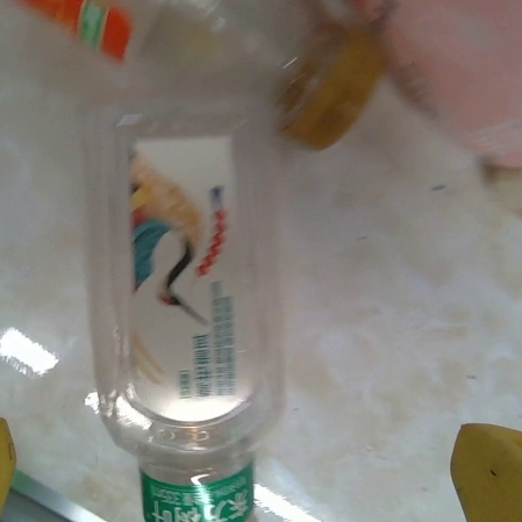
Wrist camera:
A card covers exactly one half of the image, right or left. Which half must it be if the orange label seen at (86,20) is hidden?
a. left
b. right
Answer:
a
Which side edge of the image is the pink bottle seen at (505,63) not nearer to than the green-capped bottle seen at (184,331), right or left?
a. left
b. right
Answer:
a
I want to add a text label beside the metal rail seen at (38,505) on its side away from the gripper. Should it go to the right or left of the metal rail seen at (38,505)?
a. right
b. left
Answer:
b
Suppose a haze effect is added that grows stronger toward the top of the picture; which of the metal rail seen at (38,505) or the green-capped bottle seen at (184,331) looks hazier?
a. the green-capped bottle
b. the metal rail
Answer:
a
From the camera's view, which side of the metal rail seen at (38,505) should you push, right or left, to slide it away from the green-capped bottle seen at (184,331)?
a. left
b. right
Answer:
b
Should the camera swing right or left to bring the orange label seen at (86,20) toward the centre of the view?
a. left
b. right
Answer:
a
